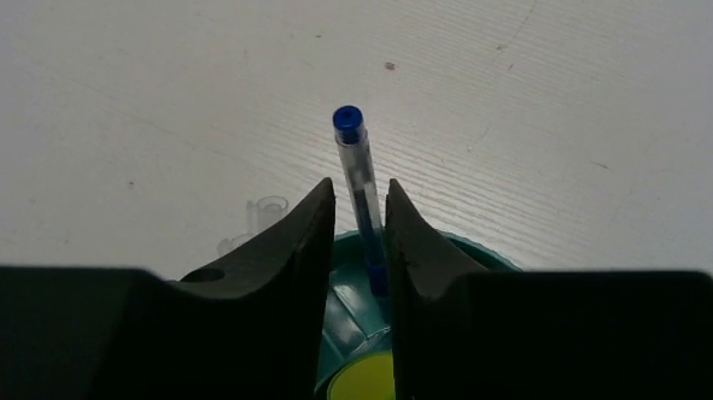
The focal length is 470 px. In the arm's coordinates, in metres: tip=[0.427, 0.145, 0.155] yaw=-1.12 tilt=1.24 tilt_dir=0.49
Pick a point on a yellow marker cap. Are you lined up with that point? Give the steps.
Yellow marker cap: pixel (361, 387)
Spot straight below the gripper: (396, 247)
Offset right in the image: about -0.001 m
Offset up in the image: about -0.058 m
Image right, in the arm's axes = (cos(yaw), sin(yaw)) = (cos(-1.12), sin(-1.12)) = (0.436, -0.900)
Image up, in the arm's axes = (-sin(yaw), cos(yaw)) = (0.900, 0.436)
Move = offset right * image right + offset up * image up = -0.001 * (0.436, -0.900) + (-0.058) * (0.900, 0.436) = (-0.053, -0.024) m
New position = tip + move = (0.427, 0.145) + (-0.053, -0.024) = (0.374, 0.121) m
Length of the move = sqrt((-0.053)^2 + (-0.024)^2) = 0.058 m
Lined up (within 0.02 m)? 0.058 >= 0.02, so no
